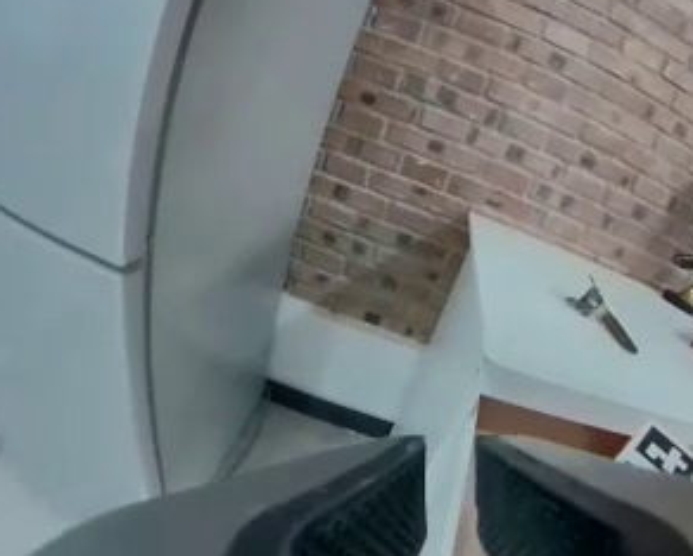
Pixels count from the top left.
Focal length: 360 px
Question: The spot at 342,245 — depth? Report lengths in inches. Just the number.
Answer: 36.7

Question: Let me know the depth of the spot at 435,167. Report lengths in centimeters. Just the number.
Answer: 79.5

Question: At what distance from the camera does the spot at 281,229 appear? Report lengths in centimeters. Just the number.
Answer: 76.4

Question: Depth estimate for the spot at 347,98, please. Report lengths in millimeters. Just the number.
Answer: 790

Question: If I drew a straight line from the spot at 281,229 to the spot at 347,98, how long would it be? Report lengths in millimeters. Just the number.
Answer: 343

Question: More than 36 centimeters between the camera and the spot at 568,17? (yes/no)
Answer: yes

